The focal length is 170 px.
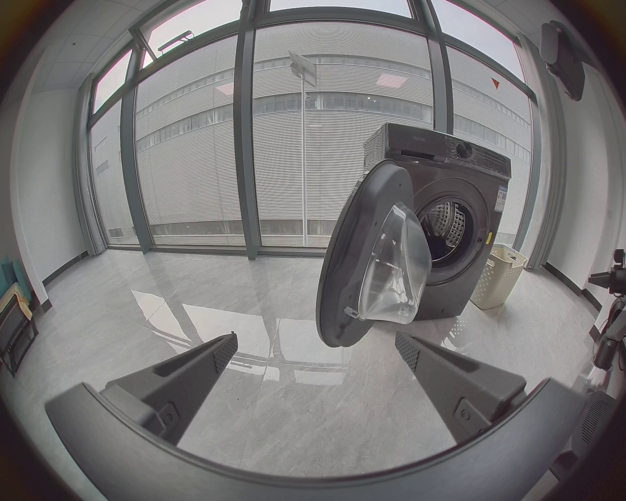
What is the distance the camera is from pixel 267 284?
1069 mm

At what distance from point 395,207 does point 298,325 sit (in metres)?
0.690

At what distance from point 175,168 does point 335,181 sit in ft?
4.748

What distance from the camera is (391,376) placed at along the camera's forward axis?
514 millimetres

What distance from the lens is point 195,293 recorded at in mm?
955

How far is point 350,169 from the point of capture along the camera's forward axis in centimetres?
116.8

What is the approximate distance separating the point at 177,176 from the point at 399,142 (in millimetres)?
1750

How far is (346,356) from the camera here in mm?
611

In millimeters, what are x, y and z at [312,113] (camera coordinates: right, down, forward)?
(2, -977, 1008)

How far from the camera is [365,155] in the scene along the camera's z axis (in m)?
0.755

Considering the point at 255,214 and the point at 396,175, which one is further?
the point at 255,214

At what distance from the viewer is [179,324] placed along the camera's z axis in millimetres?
708

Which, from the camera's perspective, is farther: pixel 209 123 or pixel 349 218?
pixel 209 123

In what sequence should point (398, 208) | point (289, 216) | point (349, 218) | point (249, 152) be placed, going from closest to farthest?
point (349, 218), point (398, 208), point (249, 152), point (289, 216)

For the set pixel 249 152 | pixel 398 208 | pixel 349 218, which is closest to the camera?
pixel 349 218

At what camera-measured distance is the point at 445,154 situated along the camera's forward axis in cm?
41.9

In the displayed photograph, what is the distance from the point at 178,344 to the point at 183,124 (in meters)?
1.664

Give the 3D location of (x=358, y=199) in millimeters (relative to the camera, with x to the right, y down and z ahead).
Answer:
(64, -70, 227)

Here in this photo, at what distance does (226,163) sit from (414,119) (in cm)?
150.8

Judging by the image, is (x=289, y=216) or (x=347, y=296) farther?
(x=289, y=216)

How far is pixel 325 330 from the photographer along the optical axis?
26.2 cm

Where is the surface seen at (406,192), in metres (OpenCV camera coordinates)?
(0.211, -0.127, 0.339)

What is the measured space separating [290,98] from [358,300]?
1.391 meters
